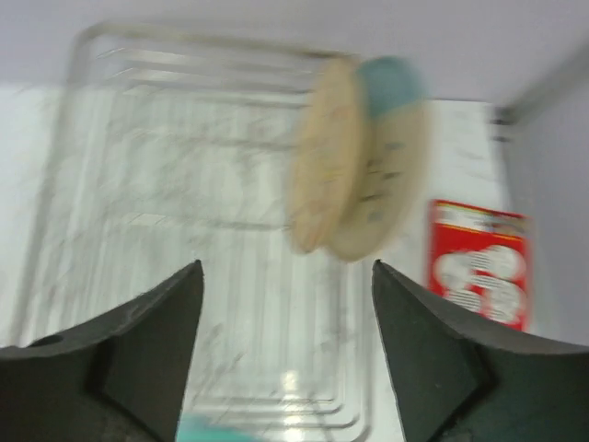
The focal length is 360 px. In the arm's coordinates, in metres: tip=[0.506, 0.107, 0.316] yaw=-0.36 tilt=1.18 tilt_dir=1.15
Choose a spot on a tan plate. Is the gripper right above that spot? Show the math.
Tan plate: at (329, 154)
Where the gripper would land: (256, 315)
Error right in the picture ≈ 0.062 m
Error up in the picture ≈ 0.143 m
Picture right, in the arm's axes = (cos(yaw), sin(yaw)) = (cos(-0.36), sin(-0.36)) = (0.936, -0.352)
Picture up, in the arm's axes = (-sin(yaw), cos(yaw)) = (0.352, 0.936)
Move = error right * picture right + error up * picture up = 0.062 * (0.936, -0.352) + 0.143 * (0.352, 0.936) = (0.108, 0.112) m
New position = tip + move = (0.506, 0.107) + (0.108, 0.112) = (0.614, 0.219) m
Distance to move = sqrt(0.108^2 + 0.112^2) = 0.156 m
Lined up (within 0.02 m)? 0.156 >= 0.02, so no
